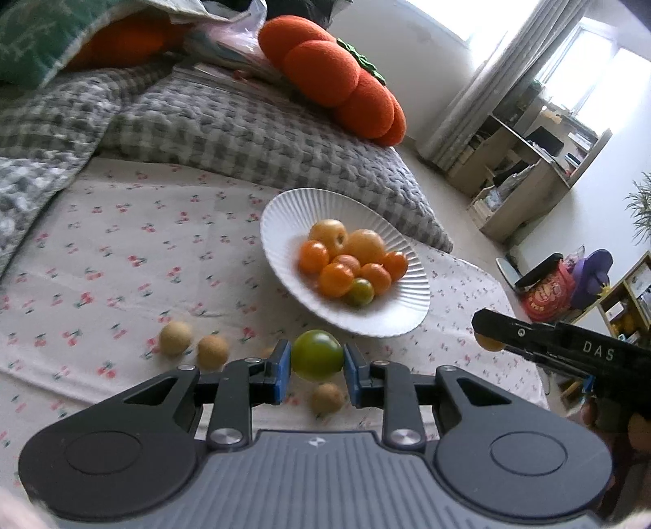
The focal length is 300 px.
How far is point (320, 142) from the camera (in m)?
0.43
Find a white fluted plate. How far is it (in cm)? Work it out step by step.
Location: (396, 313)
Edges: (265, 207), (423, 318)
Apparent span = √((423 - 265)² + (318 - 207)²) = 193 px
Actual span ≈ 20.9 cm
Depth = focal length × actual span / apparent span = 300 × 20.9 / 193 = 32.5 cm
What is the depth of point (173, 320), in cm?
23.9
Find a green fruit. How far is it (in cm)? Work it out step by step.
Location: (317, 355)
Edges: (317, 329), (317, 381)
Apparent span = 381 - 329 = 52 px
Actual span ≈ 2.5 cm
Depth = focal length × actual span / apparent span = 300 × 2.5 / 52 = 14.4 cm
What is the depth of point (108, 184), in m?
0.29
